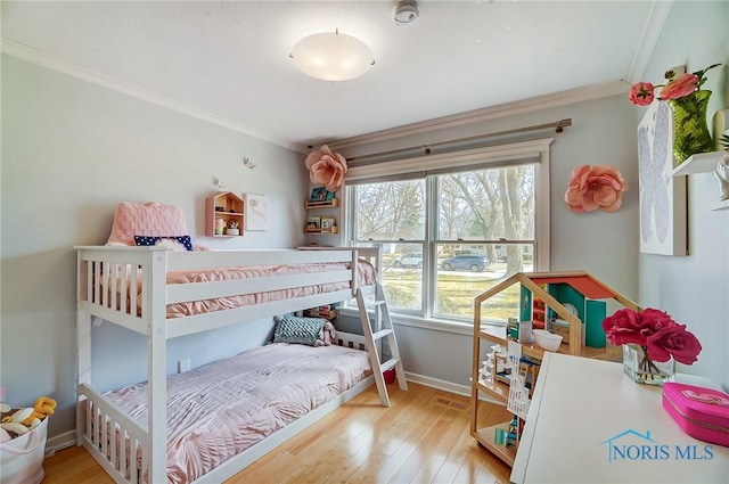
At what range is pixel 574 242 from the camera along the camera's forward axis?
2.36 metres

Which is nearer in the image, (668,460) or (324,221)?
(668,460)

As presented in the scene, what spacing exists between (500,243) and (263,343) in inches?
98.7

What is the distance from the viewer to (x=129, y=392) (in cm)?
214

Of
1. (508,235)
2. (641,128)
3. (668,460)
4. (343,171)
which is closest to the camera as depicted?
(668,460)

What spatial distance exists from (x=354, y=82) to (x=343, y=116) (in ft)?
2.04

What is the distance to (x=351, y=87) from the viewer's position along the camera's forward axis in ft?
7.38

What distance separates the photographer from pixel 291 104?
99.9 inches

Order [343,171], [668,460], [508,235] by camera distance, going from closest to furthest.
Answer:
[668,460] < [508,235] < [343,171]

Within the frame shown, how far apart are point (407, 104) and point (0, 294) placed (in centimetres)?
290

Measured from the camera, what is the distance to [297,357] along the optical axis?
2.86 metres

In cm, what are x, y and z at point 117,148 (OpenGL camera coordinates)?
(-176, 67, -224)

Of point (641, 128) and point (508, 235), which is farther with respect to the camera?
point (508, 235)

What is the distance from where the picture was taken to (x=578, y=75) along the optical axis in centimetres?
209

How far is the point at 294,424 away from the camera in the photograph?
2.13 metres

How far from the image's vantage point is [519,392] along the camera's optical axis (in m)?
1.75

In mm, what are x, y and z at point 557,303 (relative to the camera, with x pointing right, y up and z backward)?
(981, -312, -1594)

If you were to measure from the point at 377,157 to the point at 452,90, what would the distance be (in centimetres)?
110

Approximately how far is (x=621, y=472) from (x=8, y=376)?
2834 millimetres

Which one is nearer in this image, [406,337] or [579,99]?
[579,99]

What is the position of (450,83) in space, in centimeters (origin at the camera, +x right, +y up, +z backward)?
(60, 111, -220)

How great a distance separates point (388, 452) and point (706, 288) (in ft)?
5.84

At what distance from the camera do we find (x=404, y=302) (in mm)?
3148
